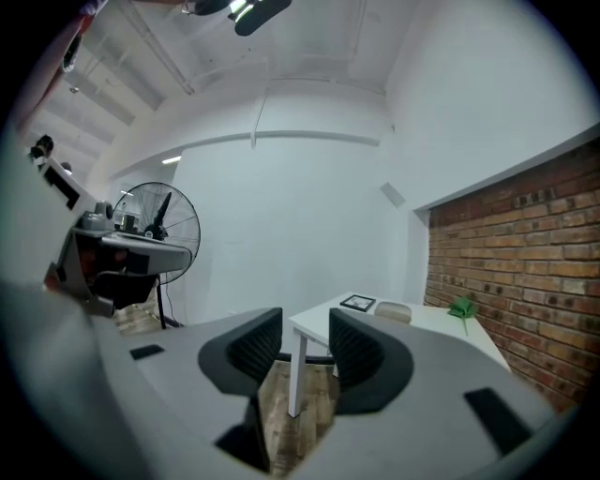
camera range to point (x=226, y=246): 115 cm.
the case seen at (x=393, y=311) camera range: 51 cm.
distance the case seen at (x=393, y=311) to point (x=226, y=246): 127 cm.
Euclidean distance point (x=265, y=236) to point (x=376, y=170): 116 cm.
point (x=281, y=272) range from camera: 111 cm.
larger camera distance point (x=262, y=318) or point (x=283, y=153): Point (x=283, y=153).
